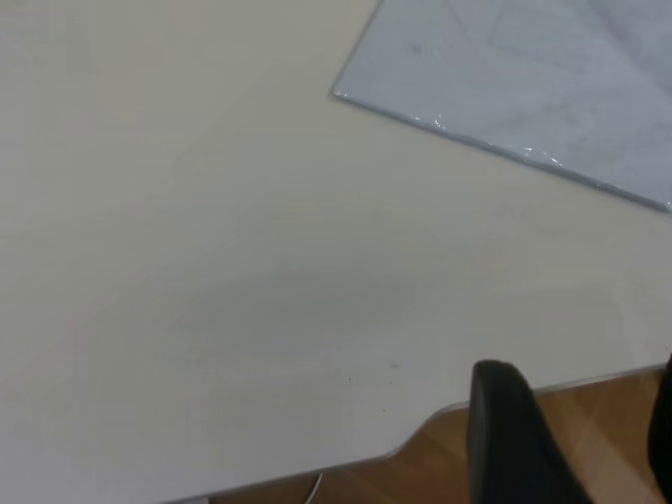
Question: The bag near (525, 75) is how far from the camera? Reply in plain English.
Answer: About 23.4 in from the camera.

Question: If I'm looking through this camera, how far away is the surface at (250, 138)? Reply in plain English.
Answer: I'd estimate 22.1 in.

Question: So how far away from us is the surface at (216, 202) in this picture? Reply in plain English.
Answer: 21.0 in from the camera.

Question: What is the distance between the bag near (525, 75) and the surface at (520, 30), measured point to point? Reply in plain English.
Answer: Just about 2.1 in.

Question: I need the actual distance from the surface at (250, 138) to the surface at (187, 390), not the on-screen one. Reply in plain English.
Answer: That's roughly 8.8 in.

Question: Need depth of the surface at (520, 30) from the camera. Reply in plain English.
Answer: That's 24.3 in.

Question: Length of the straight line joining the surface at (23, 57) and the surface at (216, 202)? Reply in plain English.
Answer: Roughly 9.4 in.

